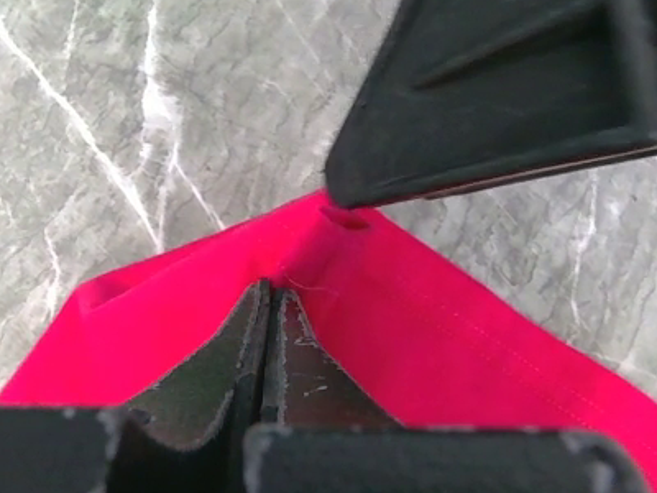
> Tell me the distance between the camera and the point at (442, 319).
22.2 cm.
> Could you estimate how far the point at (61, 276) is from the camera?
21.3 cm.
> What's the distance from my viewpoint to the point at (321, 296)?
21.4 cm.
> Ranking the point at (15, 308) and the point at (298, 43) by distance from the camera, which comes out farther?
The point at (298, 43).
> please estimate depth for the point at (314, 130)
23.5 cm.
